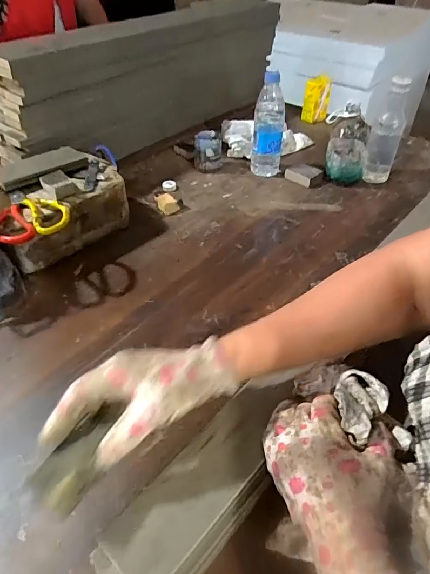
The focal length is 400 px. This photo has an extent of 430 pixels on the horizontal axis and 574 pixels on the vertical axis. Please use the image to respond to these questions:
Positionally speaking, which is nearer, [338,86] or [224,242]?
[224,242]

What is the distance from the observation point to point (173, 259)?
0.700 meters

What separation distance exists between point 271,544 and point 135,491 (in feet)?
0.481

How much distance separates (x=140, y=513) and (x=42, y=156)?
63.7 centimetres

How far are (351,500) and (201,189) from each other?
0.692 m

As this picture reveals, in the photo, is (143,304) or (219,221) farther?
(219,221)

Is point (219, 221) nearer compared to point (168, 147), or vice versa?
point (219, 221)

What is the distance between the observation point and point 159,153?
1.001 metres

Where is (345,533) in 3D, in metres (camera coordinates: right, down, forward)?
(0.094, 0.176, 0.287)

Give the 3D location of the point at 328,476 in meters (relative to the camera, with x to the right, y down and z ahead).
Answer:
(0.084, 0.141, 0.299)

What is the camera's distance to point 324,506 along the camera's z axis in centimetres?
29.6

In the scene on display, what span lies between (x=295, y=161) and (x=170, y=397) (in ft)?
2.555

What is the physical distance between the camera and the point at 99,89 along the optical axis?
32.35 inches

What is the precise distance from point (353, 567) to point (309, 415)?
0.107 m

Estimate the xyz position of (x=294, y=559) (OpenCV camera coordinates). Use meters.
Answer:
(0.074, 0.253, 0.374)

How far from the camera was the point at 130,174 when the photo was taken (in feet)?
3.004

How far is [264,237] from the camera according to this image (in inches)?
29.13

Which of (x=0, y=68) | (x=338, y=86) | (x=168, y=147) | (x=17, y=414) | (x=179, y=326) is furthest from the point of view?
(x=338, y=86)

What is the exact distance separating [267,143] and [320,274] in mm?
346

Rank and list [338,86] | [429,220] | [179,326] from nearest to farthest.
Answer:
1. [179,326]
2. [429,220]
3. [338,86]

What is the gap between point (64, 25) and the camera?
4.281 ft

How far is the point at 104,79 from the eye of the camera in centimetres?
80.2

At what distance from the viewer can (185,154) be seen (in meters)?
0.947
